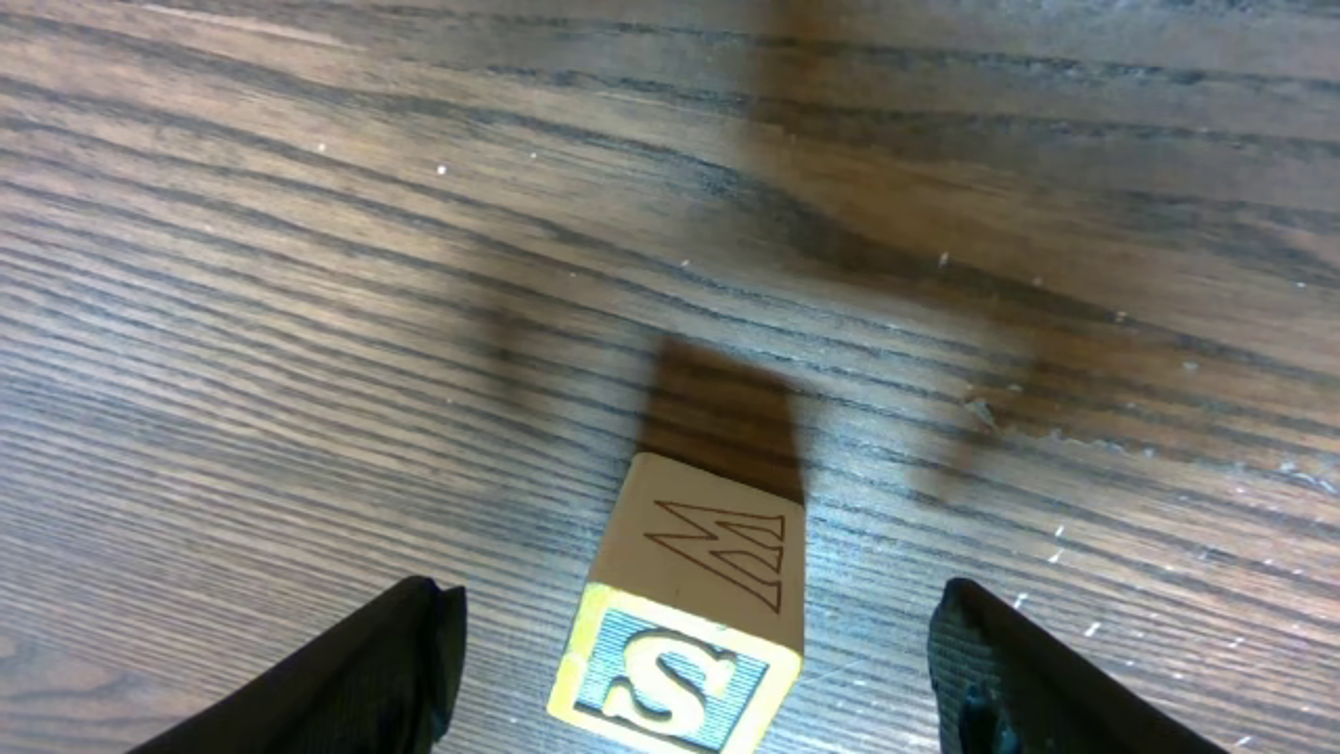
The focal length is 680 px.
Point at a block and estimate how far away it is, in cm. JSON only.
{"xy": [685, 641], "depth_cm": 8.9}
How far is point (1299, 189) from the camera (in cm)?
7.9
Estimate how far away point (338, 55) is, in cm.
9.4
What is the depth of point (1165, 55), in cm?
7.5
